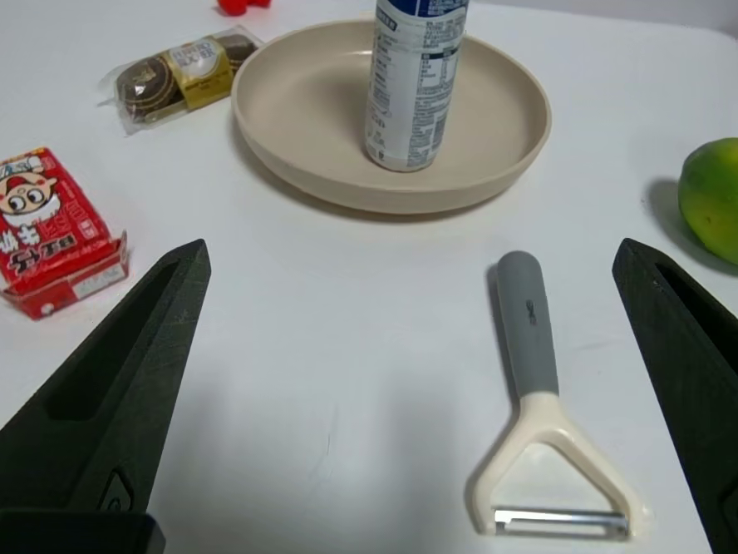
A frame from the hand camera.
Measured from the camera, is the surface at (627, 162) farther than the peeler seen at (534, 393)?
yep

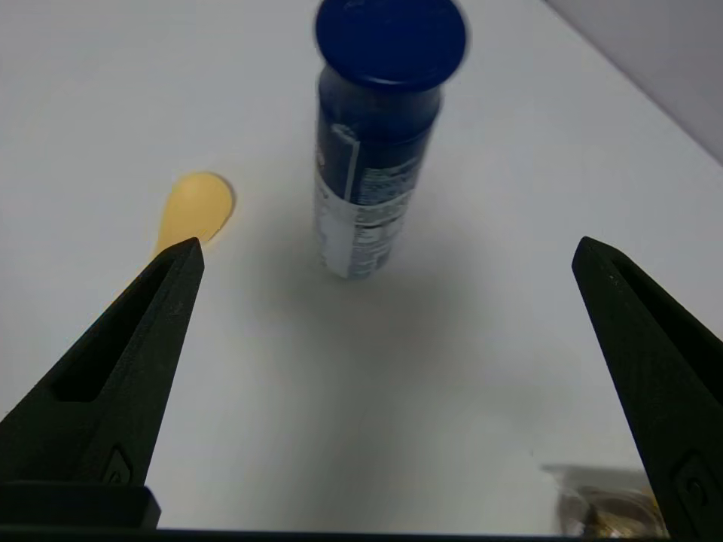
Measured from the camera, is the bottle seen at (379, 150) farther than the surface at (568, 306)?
nope

